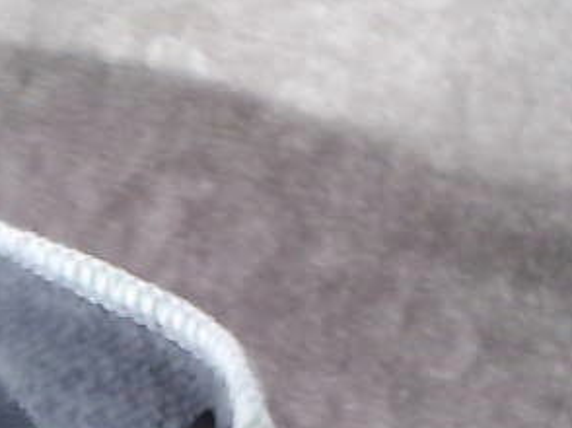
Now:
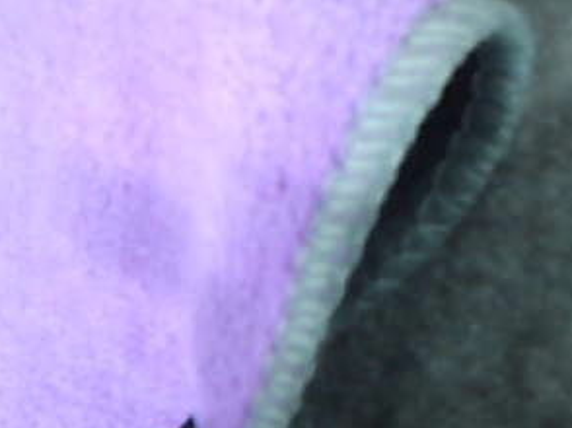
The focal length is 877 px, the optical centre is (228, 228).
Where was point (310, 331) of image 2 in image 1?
out of view
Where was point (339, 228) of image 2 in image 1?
out of view
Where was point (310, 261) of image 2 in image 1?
out of view
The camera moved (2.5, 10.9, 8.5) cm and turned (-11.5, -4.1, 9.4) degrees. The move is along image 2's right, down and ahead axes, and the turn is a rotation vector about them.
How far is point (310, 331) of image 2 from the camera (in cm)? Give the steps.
Match in image 1: out of view, so can't triangulate
Depth ≈ 9.1 cm
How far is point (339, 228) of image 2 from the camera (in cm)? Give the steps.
Match in image 1: out of view, so can't triangulate
Depth ≈ 8.7 cm
